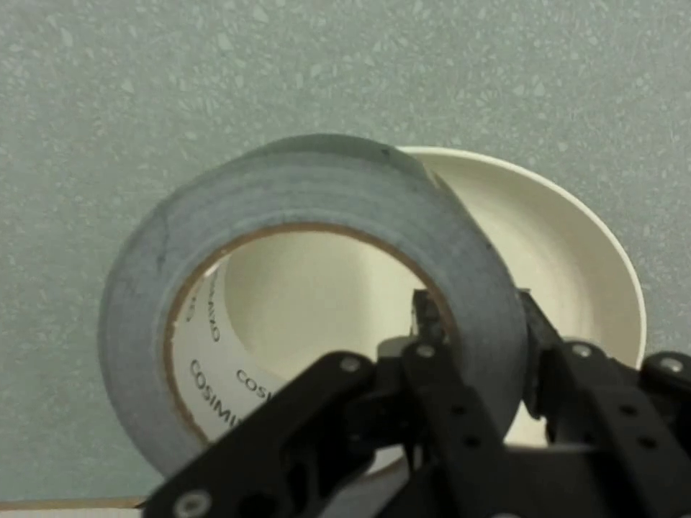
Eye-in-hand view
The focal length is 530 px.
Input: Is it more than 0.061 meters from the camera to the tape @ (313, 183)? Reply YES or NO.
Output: YES
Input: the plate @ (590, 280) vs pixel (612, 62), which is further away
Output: the plate @ (590, 280)
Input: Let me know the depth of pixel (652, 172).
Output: 0.258 meters
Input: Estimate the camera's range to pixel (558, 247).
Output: 0.272 meters
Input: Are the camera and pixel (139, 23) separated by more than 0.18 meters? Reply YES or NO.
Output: YES
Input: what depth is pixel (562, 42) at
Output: 0.233 meters
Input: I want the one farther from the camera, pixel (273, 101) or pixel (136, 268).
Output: pixel (273, 101)
